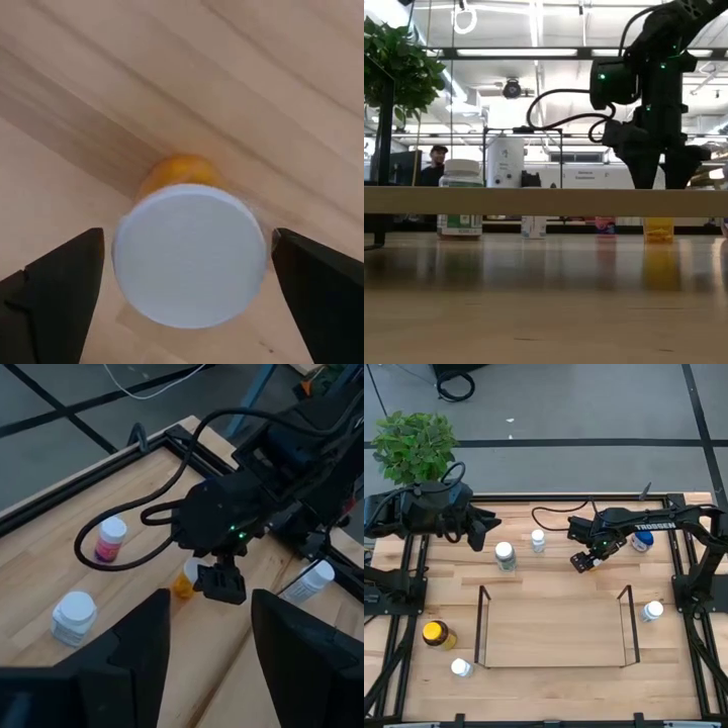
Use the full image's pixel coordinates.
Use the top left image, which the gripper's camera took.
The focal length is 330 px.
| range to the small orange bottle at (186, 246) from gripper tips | 0.014m |
